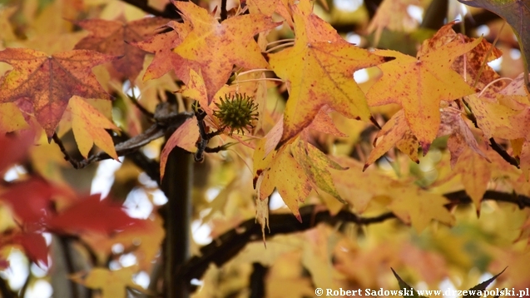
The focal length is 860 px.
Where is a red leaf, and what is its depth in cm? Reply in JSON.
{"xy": [93, 216], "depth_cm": 53.5}
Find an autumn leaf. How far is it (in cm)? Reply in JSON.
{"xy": [319, 72], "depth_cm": 64.5}
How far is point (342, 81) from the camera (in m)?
0.645
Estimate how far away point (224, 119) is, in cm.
70.5
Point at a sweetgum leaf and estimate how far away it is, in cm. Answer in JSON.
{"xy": [49, 80], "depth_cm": 70.1}
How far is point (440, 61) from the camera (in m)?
0.683
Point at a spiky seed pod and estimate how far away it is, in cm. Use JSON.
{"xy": [236, 112], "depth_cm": 70.3}
